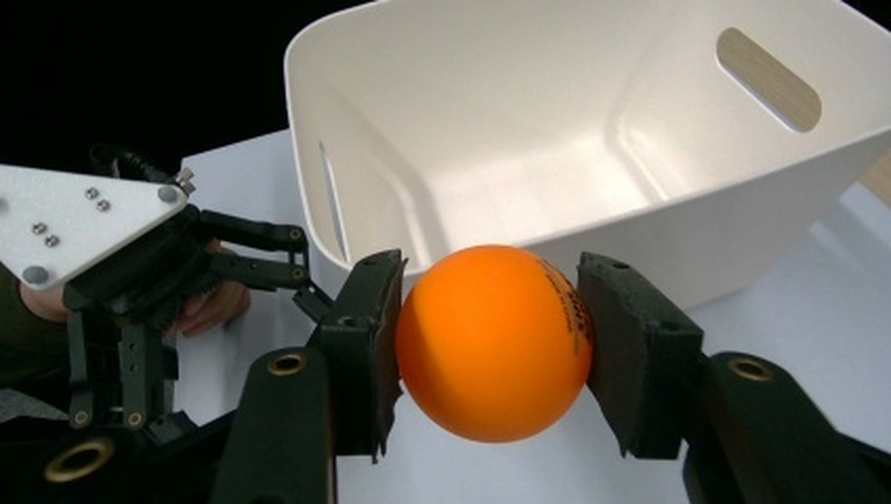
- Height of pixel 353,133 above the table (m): 0.07
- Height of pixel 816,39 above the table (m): 0.13
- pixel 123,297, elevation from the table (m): 0.11
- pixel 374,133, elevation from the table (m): 0.06
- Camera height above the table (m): 0.28
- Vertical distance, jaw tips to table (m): 0.18
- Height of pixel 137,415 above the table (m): 0.08
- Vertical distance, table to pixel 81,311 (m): 0.10
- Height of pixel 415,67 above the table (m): 0.10
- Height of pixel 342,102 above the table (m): 0.10
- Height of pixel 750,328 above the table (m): 0.00
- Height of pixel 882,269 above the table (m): 0.00
